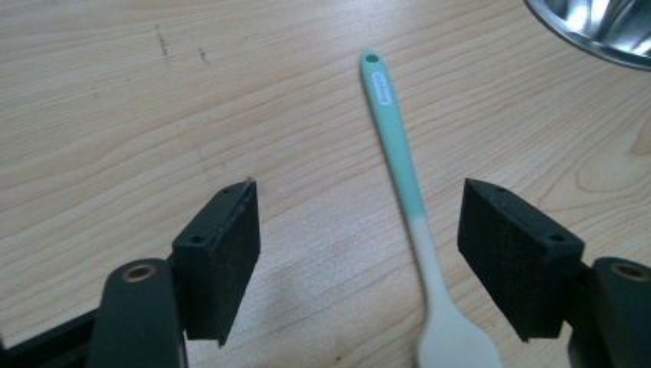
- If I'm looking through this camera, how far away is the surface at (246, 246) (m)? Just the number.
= 0.090
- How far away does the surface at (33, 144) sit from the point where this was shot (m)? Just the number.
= 0.172
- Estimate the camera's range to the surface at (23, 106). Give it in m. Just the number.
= 0.183
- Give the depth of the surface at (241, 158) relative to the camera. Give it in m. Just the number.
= 0.170
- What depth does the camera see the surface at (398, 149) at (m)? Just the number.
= 0.167
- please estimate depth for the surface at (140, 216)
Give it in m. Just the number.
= 0.155
